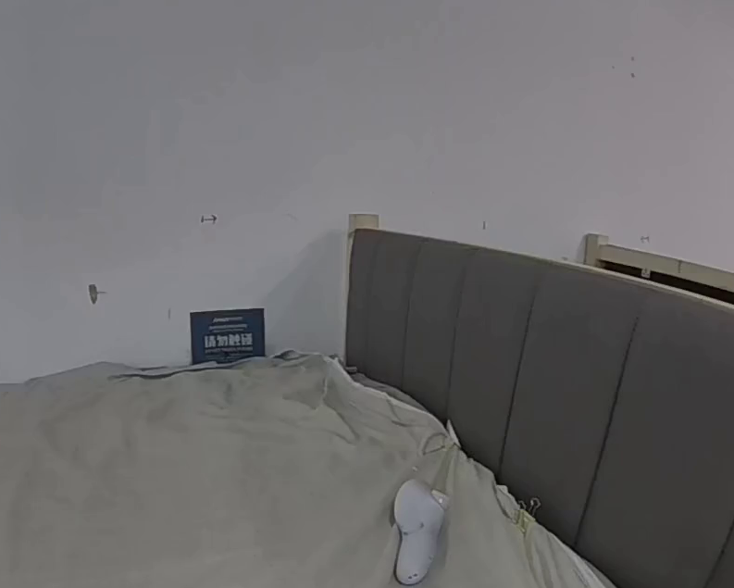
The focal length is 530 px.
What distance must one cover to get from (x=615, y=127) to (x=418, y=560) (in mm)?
1603

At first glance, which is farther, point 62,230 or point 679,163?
point 679,163

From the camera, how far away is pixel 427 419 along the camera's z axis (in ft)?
2.596

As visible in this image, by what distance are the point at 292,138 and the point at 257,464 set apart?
2.656 feet

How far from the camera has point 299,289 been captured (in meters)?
1.283

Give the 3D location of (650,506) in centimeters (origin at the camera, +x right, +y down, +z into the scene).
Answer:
(27.4, 17.9, 42.7)

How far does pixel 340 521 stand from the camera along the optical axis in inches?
22.08

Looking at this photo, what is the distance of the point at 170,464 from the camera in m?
0.659

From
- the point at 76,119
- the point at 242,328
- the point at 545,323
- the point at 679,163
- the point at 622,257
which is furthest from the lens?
the point at 679,163

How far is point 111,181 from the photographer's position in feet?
3.501

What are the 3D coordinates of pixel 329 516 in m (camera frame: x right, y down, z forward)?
(-0.036, 0.255, 0.571)

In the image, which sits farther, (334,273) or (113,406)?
(334,273)

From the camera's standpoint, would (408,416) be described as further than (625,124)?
No

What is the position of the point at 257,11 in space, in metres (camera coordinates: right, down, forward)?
(-0.219, -0.678, 1.138)

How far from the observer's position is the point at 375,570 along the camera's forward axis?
1.584 ft

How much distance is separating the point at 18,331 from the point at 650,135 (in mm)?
2032

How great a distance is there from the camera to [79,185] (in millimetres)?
1037

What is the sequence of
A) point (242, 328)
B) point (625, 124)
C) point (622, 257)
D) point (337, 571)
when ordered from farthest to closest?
point (625, 124)
point (622, 257)
point (242, 328)
point (337, 571)

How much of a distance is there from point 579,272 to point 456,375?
0.884 feet

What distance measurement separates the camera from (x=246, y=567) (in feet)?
1.543

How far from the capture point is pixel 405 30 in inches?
50.70

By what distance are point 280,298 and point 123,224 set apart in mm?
414

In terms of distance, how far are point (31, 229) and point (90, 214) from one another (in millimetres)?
138
